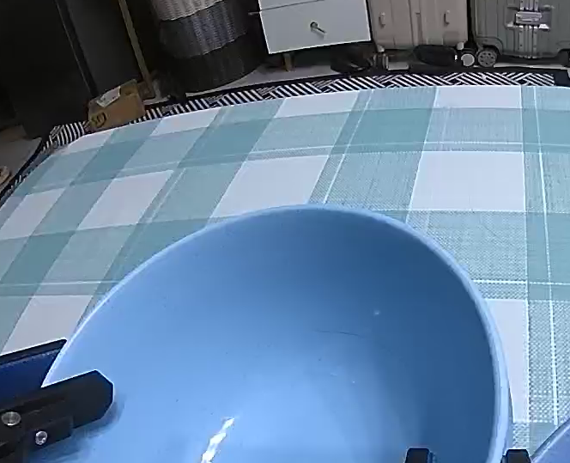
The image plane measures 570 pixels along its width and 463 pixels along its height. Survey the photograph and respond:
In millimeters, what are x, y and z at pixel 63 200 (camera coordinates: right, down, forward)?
(-237, -41, 522)

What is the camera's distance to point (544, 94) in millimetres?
428

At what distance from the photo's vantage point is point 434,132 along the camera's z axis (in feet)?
1.35

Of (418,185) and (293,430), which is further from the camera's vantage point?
(418,185)

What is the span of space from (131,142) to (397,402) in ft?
1.54

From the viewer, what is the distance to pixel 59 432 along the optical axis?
0.17 metres

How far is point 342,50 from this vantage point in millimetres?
1699

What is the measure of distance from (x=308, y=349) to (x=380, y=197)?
0.17m

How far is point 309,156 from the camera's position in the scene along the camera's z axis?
0.43 m

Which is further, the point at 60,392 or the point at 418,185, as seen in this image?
the point at 418,185

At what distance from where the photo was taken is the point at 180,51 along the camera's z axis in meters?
1.81

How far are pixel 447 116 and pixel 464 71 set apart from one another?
1.17 m

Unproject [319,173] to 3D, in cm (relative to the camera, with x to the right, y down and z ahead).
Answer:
(2.6, -4.5, 40.7)

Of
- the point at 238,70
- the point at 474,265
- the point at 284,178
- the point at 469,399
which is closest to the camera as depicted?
the point at 469,399

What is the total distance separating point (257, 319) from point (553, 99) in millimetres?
350

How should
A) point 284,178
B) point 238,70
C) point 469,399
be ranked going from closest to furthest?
point 469,399
point 284,178
point 238,70

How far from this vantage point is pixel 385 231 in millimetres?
184

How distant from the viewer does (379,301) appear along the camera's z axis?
0.20 meters

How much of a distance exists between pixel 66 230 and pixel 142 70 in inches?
66.59

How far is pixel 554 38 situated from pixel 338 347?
1513 millimetres

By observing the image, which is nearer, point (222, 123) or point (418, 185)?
point (418, 185)

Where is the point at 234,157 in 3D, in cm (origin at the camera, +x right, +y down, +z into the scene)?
(-4.7, -6.5, 46.6)

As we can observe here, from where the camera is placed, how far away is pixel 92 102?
192.4cm
